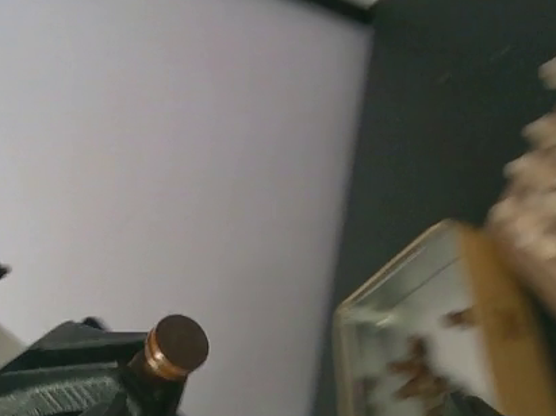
- Which has the larger depth value, the point at (406,316) or the point at (27,189)?
= point at (27,189)
- The point at (271,216) or the point at (517,142): which one is farther away from the camera?
= point at (271,216)
- What distance is the point at (33,92) from the camera at (centimetres)? Leave out the unit.
= 68.1
